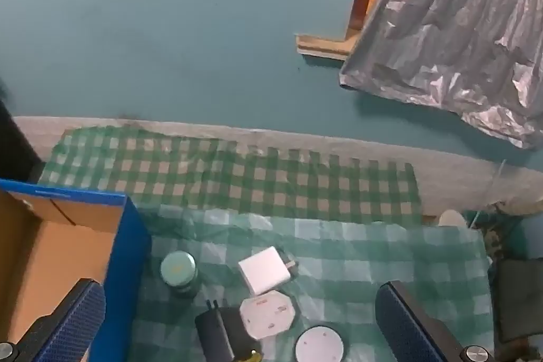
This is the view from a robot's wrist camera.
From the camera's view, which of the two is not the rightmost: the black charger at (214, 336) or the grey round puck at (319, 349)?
the black charger
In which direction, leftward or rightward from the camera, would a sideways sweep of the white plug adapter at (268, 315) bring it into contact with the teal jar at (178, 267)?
leftward
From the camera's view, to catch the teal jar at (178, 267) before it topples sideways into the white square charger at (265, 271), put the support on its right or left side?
right
